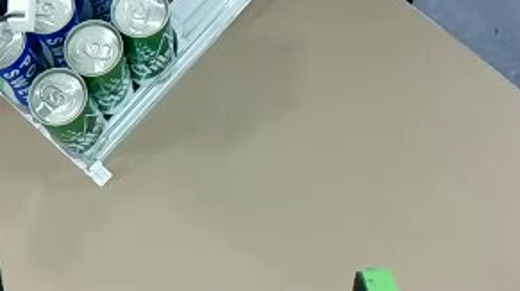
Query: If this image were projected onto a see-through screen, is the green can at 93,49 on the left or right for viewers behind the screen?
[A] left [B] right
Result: [B] right
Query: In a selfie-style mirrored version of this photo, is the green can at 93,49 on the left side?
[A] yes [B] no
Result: [B] no
